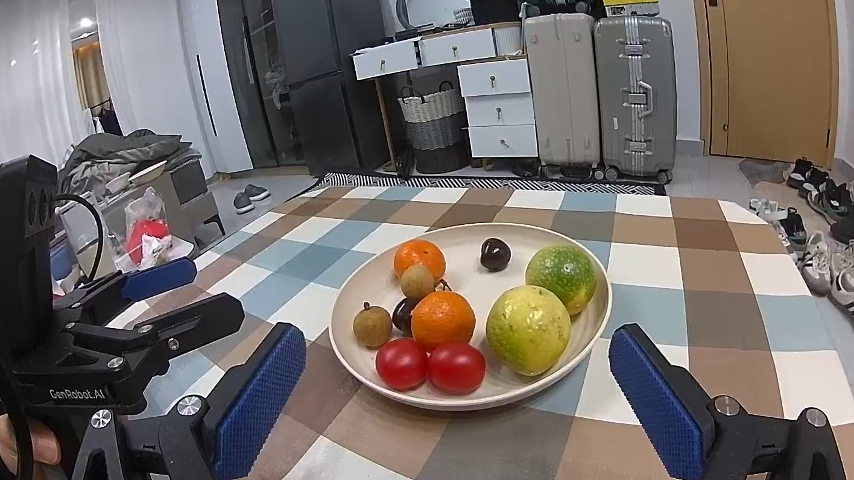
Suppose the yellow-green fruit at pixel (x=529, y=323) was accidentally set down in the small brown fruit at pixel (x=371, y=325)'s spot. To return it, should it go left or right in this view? right
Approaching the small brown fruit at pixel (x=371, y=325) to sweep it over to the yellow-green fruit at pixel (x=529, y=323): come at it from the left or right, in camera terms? left
